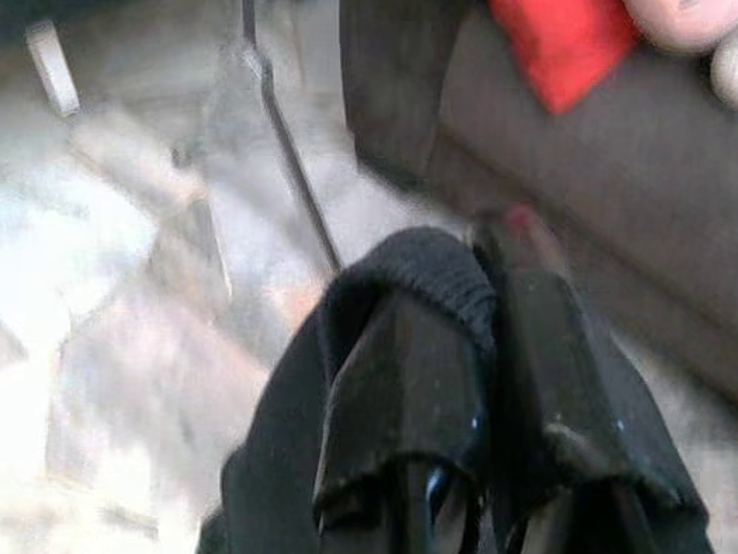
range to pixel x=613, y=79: 611mm
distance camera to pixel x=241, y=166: 1038mm
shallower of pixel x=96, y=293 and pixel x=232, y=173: pixel x=96, y=293
